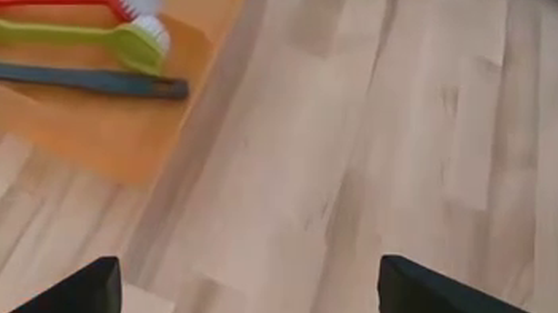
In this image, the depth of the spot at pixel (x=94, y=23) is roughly 41.7 cm.
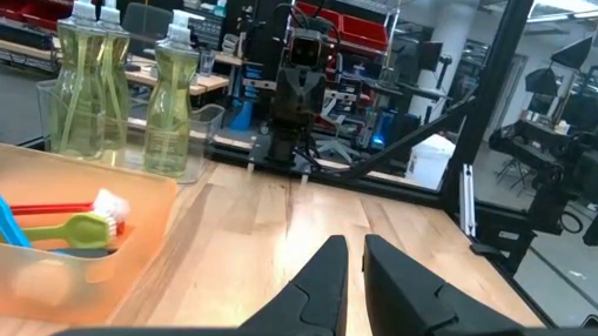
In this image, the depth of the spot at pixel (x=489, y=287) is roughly 50.9 cm.
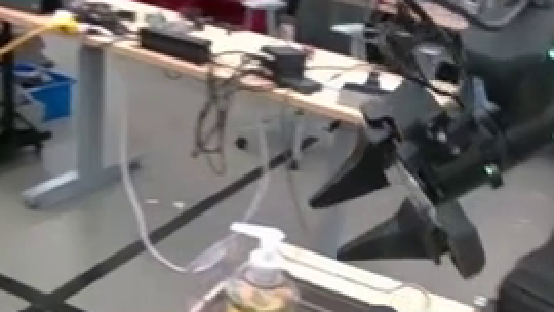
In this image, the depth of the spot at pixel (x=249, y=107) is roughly 385.8 cm.
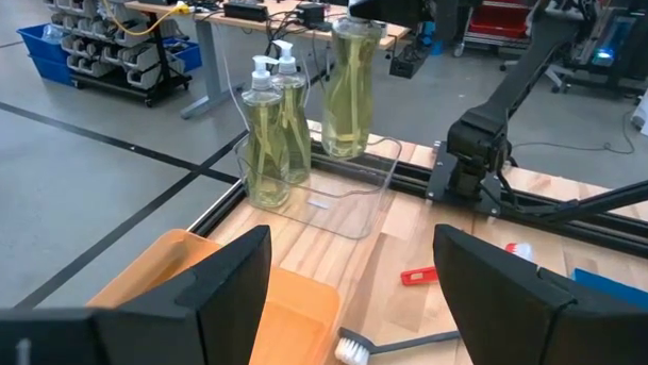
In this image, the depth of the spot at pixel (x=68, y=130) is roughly 243.0 cm.
